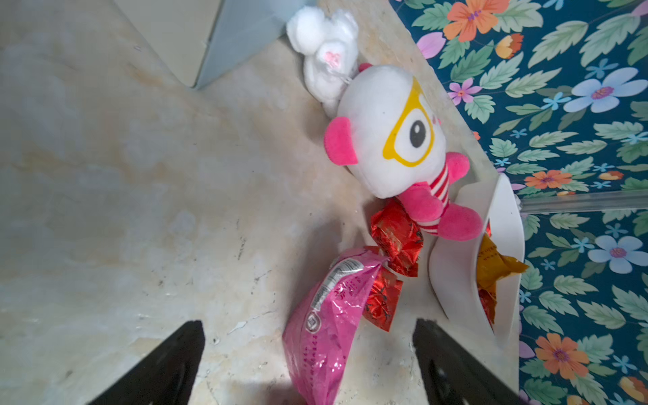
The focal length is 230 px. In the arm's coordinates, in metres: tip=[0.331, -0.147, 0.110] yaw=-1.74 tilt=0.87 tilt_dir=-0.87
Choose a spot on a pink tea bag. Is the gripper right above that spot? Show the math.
Pink tea bag: pixel (325, 319)
Going straight down, the gripper lands at: (236, 292)
Offset right in the picture ≈ 0.054 m
Offset up in the picture ≈ -0.019 m
Picture right, in the arm's axes = (cos(yaw), sin(yaw)) = (cos(-1.74), sin(-1.74)) = (-0.168, -0.986)
Picture up, in the arm's axes = (-sin(yaw), cos(yaw)) = (0.986, -0.168)
Move = offset right × picture right + offset up × picture up = 0.054 × (-0.168, -0.986) + (-0.019) × (0.986, -0.168) = (-0.028, -0.050) m
New position = tip + move = (0.331, -0.147) + (-0.028, -0.050) = (0.303, -0.197) m
Distance to move = √((-0.028)² + (-0.050)²) = 0.057 m
Lined up (within 0.02 m)? 0.057 ≥ 0.02, so no
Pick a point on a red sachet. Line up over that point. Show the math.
Red sachet: pixel (397, 235)
Going straight down, the gripper lands at: (236, 292)
Offset right in the picture ≈ 0.159 m
Offset up in the picture ≈ 0.040 m
Picture right, in the arm's axes = (cos(yaw), sin(yaw)) = (cos(-1.74), sin(-1.74)) = (-0.168, -0.986)
Picture up, in the arm's axes = (-sin(yaw), cos(yaw)) = (0.986, -0.168)
Move = offset right × picture right + offset up × picture up = 0.159 × (-0.168, -0.986) + 0.040 × (0.986, -0.168) = (0.013, -0.163) m
New position = tip + move = (0.331, -0.147) + (0.013, -0.163) = (0.344, -0.310) m
Distance to move = √(0.013² + (-0.163)²) = 0.164 m
Lined up already (within 0.02 m)? 0.164 ≥ 0.02, so no
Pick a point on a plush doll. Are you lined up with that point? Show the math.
Plush doll: pixel (325, 38)
Going straight down, the gripper lands at: (236, 292)
Offset right in the picture ≈ 0.046 m
Offset up in the picture ≈ 0.192 m
Picture right, in the arm's axes = (cos(yaw), sin(yaw)) = (cos(-1.74), sin(-1.74)) = (-0.168, -0.986)
Picture up, in the arm's axes = (-sin(yaw), cos(yaw)) = (0.986, -0.168)
Move = offset right × picture right + offset up × picture up = 0.046 × (-0.168, -0.986) + 0.192 × (0.986, -0.168) = (0.182, -0.078) m
New position = tip + move = (0.331, -0.147) + (0.182, -0.078) = (0.513, -0.225) m
Distance to move = √(0.182² + (-0.078)²) = 0.198 m
Lined up (within 0.02 m)? 0.198 ≥ 0.02, so no
